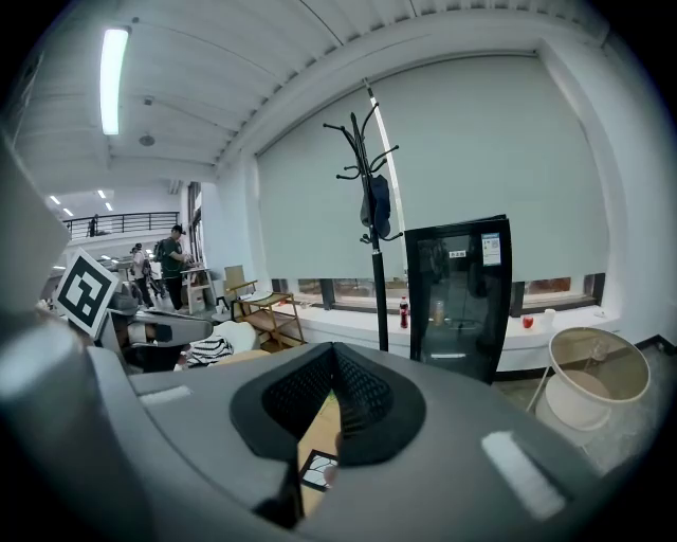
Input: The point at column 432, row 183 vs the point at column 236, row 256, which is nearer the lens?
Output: point at column 432, row 183
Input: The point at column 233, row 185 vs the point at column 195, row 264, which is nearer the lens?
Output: point at column 233, row 185
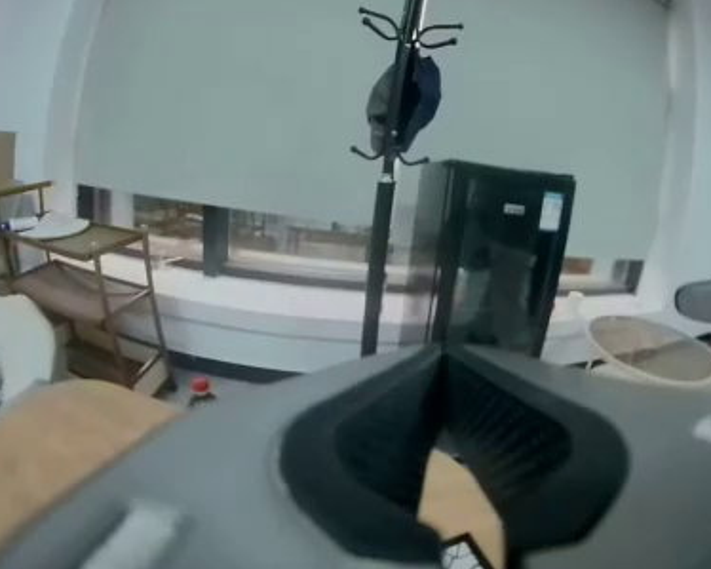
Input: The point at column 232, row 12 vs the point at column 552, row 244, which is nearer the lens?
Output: point at column 552, row 244
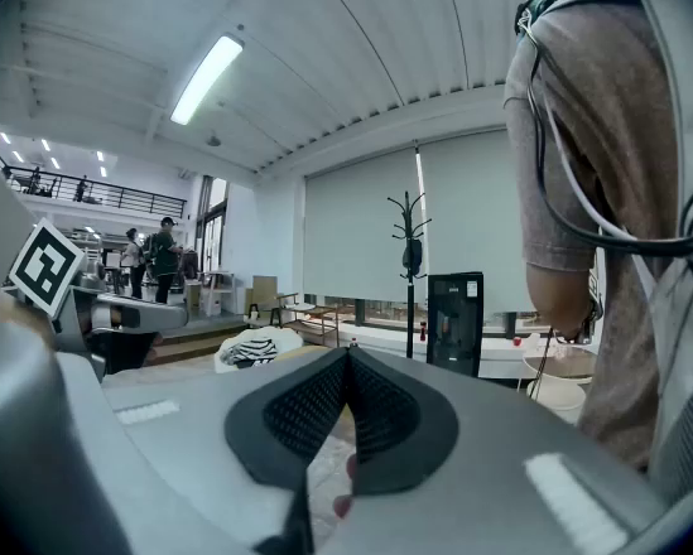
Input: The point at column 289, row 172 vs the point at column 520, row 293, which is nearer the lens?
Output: point at column 520, row 293
